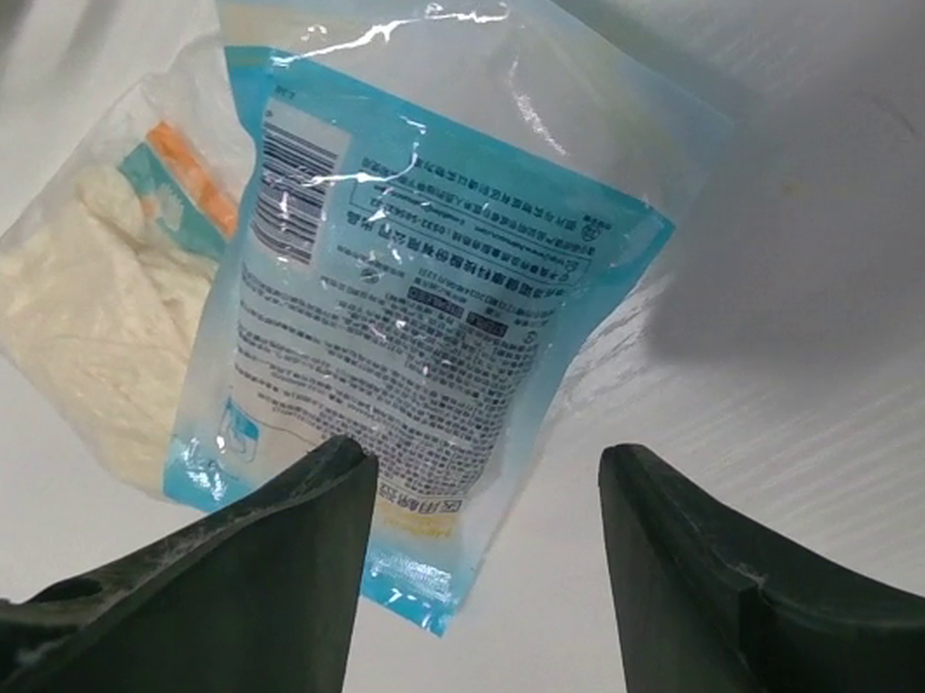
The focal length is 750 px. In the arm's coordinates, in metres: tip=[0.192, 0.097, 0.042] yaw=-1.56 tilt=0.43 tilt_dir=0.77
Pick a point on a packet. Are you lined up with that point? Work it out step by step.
Packet: at (87, 290)
Spot straight below the gripper: (520, 385)
Offset right in the picture ~ -0.121 m
Offset up in the picture ~ 0.003 m
Picture right, in the arm's axes = (cos(yaw), sin(yaw)) = (cos(-1.56), sin(-1.56)) = (0.011, -1.000)
Picture up, in the arm's axes = (-sin(yaw), cos(yaw)) = (1.000, 0.011)
Move = offset right * picture right + offset up * picture up = -0.121 * (0.011, -1.000) + 0.003 * (1.000, 0.011) = (0.002, 0.121) m
New position = tip + move = (0.192, 0.097) + (0.002, 0.121) = (0.194, 0.218) m
Length of the move = sqrt(0.002**2 + 0.121**2) = 0.121 m
Lined up (within 0.02 m)? 0.121 >= 0.02, so no
